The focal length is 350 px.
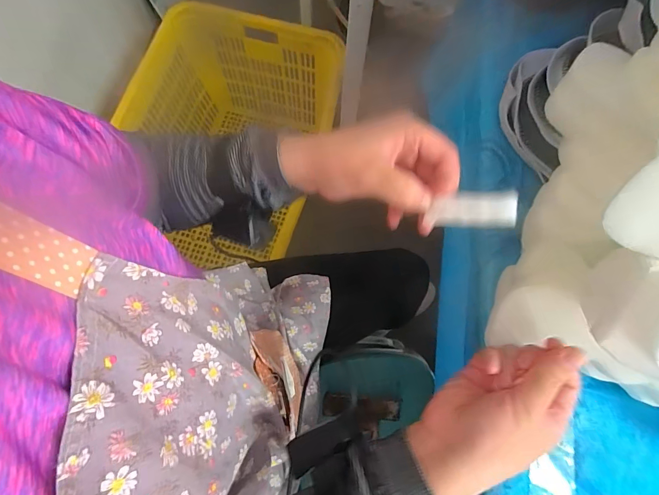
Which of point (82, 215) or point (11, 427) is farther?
point (82, 215)

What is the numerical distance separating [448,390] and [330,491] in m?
0.118

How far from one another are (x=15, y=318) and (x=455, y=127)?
1.805 feet

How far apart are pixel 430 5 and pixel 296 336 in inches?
23.37

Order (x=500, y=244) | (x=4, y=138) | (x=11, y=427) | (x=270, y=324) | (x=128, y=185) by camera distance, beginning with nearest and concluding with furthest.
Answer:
(x=11, y=427) < (x=4, y=138) < (x=128, y=185) < (x=500, y=244) < (x=270, y=324)

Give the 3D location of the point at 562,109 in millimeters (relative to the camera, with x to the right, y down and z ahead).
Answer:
(204, -120, 309)

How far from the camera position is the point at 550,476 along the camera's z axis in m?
0.339

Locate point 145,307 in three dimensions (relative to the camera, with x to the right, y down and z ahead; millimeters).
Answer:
(-124, 40, 238)

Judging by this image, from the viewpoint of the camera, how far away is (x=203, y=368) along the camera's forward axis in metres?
0.271

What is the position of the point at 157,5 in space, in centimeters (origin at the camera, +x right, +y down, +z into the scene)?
(-65.4, -92.0, 134.6)

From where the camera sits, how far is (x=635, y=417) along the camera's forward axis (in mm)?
355

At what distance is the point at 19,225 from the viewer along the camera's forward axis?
183 mm

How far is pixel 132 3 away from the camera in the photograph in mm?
1285

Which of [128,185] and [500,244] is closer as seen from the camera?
[128,185]

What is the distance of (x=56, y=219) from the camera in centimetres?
20.8

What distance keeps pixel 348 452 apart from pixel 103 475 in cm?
17.4

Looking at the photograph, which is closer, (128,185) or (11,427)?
(11,427)

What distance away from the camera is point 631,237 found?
20.5cm

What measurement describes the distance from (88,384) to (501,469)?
0.859 ft

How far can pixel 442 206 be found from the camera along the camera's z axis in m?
0.246

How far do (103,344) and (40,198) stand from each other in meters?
0.091

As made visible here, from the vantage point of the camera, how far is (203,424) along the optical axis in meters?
0.262

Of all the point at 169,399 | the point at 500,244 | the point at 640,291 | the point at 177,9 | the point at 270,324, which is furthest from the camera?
the point at 177,9
